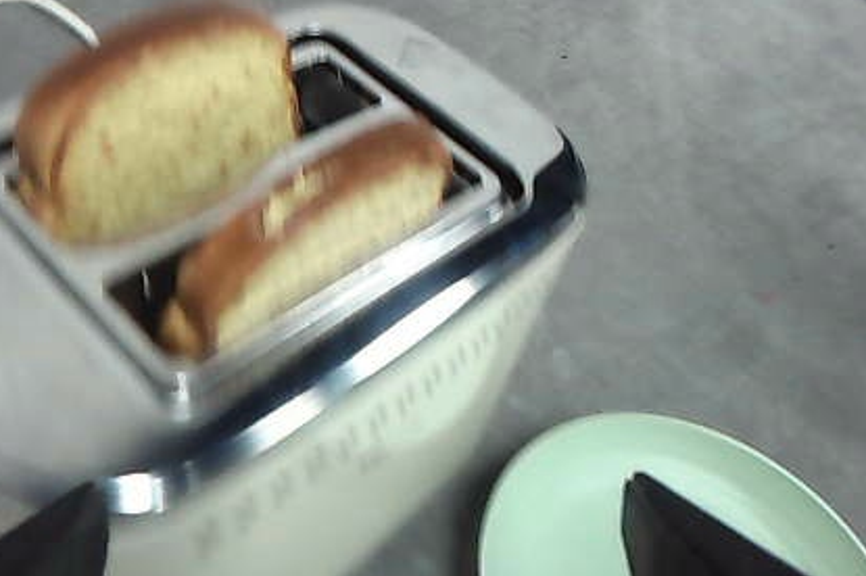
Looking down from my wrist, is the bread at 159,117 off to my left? yes
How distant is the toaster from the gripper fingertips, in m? 0.147 m
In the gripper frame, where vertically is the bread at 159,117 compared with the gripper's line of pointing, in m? 0.012 m up
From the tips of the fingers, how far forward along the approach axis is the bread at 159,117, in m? 0.201 m
